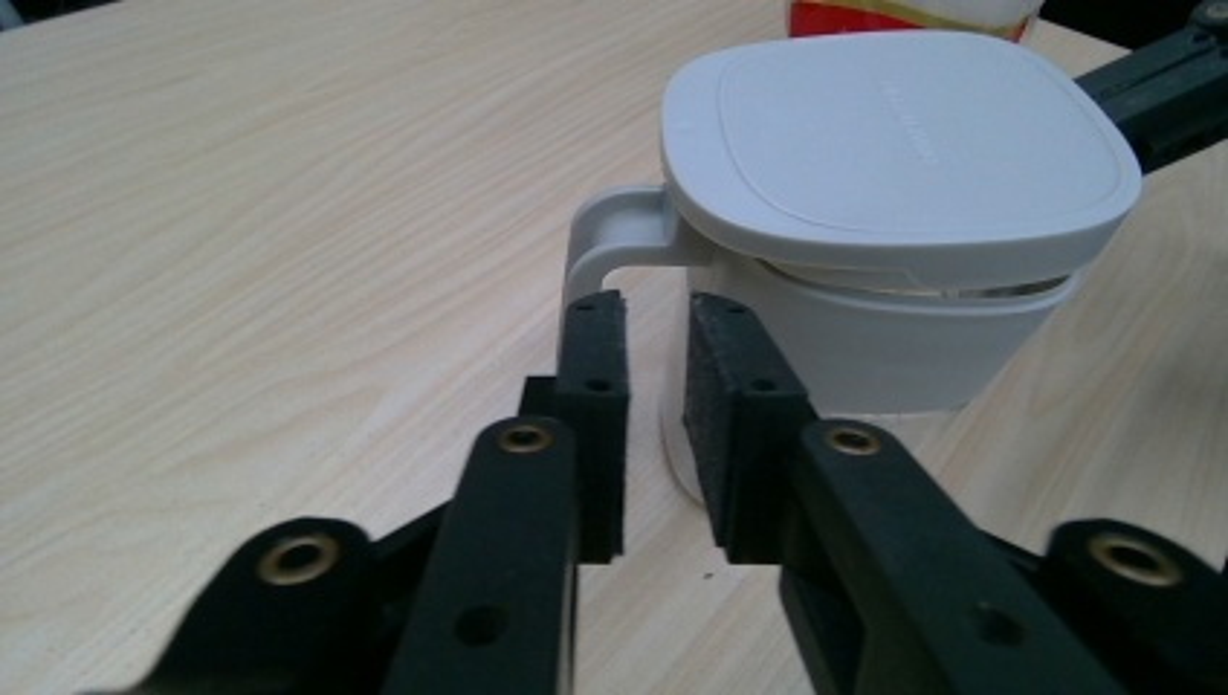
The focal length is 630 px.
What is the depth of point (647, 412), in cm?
22.1
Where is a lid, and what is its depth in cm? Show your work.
Pixel: (893, 157)
Endpoints: (664, 160), (1133, 160)
Size in the image = 1133 − 664 = 469 px
Physical size ≈ 8.6 cm
Depth = focal length × physical size ÷ size in the image = 630 × 8.6 ÷ 469 = 11.6 cm
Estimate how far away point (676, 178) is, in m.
0.120
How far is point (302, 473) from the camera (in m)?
0.201
